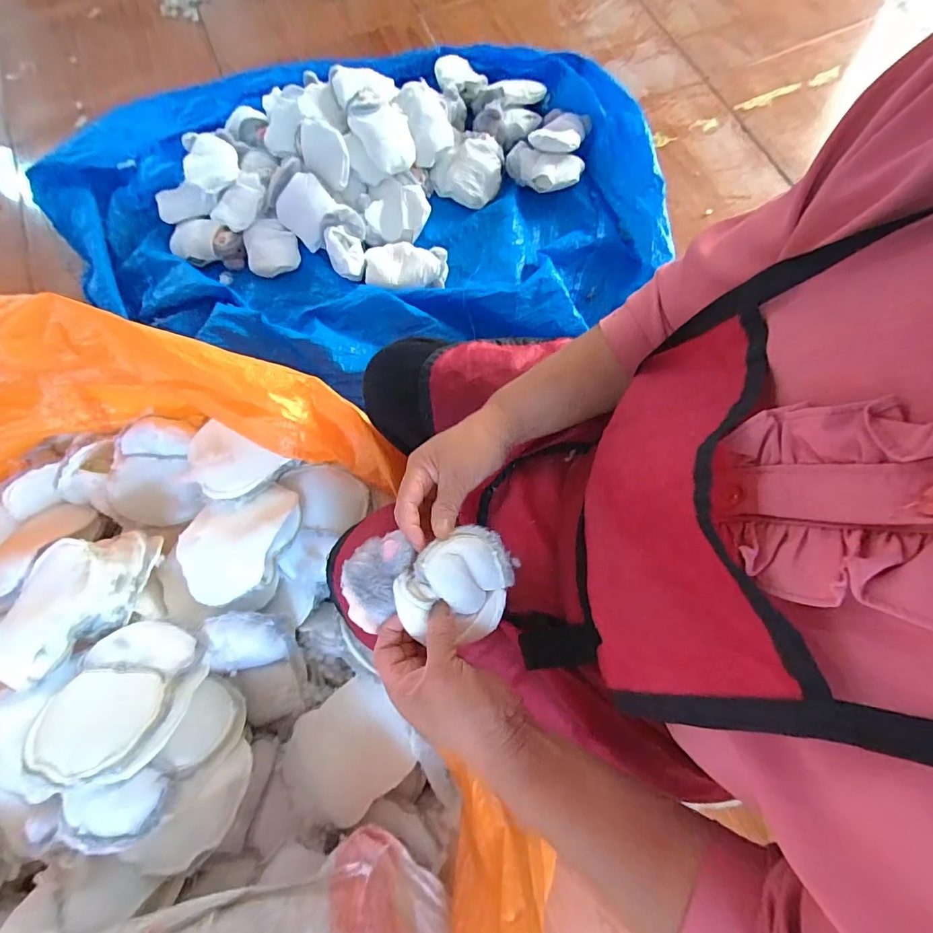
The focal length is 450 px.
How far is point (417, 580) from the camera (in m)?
0.353
